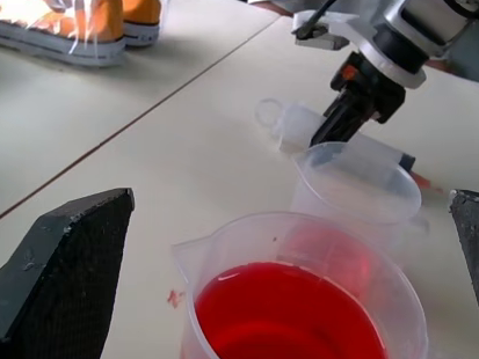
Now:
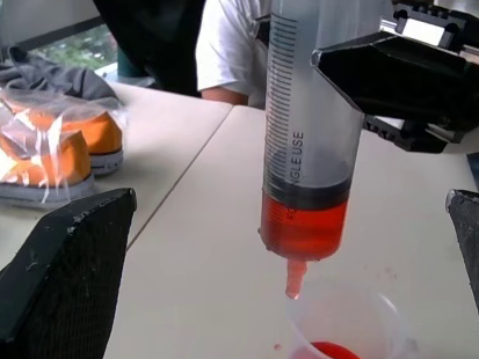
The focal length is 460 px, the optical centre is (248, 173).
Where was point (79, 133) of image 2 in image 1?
out of view
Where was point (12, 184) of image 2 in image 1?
[42, 31]
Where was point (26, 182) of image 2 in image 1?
[56, 30]
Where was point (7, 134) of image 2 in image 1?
out of view
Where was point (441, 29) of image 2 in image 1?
out of view
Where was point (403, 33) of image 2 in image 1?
out of view
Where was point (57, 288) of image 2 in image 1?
on the gripper
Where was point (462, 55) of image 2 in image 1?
out of view
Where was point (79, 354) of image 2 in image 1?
on the gripper
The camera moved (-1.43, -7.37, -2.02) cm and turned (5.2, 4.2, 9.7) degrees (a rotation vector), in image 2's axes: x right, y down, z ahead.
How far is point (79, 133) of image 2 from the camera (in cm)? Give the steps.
Same point in image 1: out of view, so can't triangulate
Estimated depth ~ 48.0 cm
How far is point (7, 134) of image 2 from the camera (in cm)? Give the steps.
Same point in image 1: out of view, so can't triangulate
Estimated depth ~ 49.5 cm
